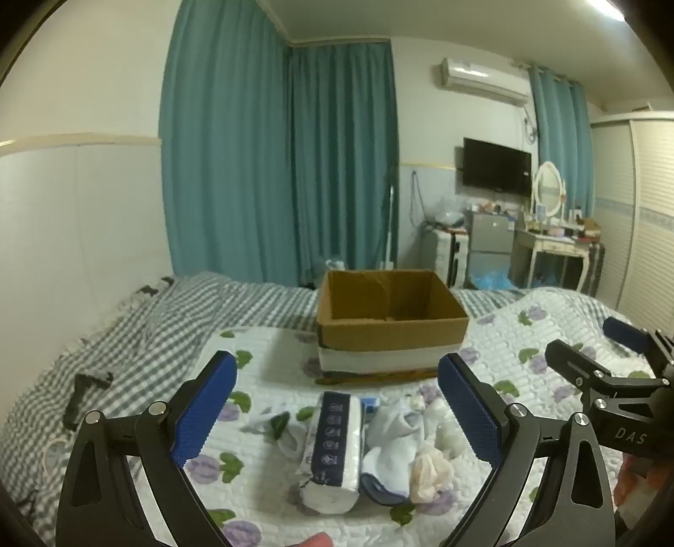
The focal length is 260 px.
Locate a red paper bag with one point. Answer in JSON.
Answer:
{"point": null}
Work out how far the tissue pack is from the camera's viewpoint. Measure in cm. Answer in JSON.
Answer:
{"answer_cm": 19.0}
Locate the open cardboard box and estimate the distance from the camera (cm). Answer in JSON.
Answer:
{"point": [392, 332], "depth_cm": 32.9}
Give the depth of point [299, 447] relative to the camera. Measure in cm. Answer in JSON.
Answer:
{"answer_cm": 26.2}
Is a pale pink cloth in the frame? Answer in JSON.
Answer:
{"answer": true}
